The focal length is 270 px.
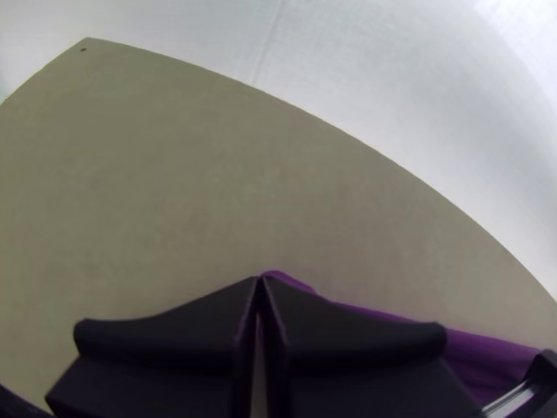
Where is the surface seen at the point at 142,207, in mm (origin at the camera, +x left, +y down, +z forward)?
(77, -1, 139)

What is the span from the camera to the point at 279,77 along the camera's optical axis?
24.7 centimetres

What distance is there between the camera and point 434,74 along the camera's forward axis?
0.197m

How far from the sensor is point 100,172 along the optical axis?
13.8 cm

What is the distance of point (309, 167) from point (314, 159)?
11mm

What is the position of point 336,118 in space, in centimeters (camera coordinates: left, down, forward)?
(-6.3, -9.7, 26.9)

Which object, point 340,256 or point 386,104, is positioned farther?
point 386,104

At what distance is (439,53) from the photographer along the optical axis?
0.178 metres

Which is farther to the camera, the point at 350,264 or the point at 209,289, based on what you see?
the point at 350,264

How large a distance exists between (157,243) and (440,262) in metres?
0.220

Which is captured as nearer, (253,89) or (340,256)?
(340,256)

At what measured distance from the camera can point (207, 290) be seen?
0.130 metres

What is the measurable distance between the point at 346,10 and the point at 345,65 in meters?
0.056

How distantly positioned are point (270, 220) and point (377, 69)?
0.581ft

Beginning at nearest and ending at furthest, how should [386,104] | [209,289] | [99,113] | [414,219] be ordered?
[209,289] < [99,113] < [414,219] < [386,104]

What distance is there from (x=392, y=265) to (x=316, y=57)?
7.61 inches

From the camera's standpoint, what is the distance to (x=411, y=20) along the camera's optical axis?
16.4 centimetres

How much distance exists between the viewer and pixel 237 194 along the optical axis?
16.4 cm

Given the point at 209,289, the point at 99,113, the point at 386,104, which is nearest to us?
the point at 209,289

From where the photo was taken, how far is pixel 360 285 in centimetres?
16.3

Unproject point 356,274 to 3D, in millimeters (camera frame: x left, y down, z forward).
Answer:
(-51, 42, 166)

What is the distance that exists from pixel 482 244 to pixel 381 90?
0.207 m

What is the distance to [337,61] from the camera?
0.220 m
